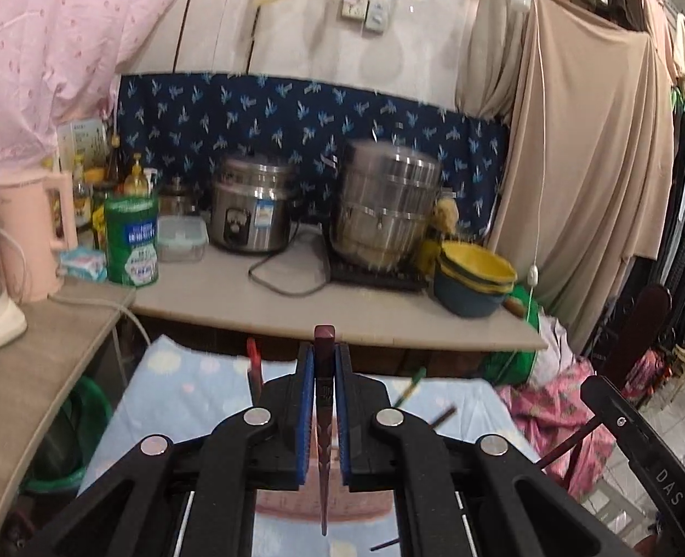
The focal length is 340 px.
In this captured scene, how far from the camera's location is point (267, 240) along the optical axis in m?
0.918

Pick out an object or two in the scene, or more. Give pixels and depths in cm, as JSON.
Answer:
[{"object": "pink basket", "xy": [363, 503], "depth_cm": 33.6}]

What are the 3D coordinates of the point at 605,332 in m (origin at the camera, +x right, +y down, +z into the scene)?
(1.027, 0.222, 1.009)

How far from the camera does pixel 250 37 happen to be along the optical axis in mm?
951

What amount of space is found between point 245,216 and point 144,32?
32.01 inches

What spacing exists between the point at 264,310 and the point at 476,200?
0.840 m

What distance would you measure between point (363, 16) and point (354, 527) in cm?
138.9

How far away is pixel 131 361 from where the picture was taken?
28.47 inches

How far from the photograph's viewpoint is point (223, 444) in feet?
0.216

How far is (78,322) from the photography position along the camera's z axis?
0.465m

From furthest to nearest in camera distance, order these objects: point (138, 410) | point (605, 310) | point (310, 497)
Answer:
point (605, 310)
point (138, 410)
point (310, 497)

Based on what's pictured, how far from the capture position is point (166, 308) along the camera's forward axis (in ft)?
2.048

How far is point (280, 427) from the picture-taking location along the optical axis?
79 millimetres

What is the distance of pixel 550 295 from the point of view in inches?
50.80

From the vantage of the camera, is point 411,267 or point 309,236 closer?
point 411,267

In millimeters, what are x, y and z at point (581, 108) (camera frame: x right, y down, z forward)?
(913, -617, 910)

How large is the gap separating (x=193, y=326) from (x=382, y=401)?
66.2cm

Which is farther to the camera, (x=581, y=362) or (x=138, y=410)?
(x=581, y=362)
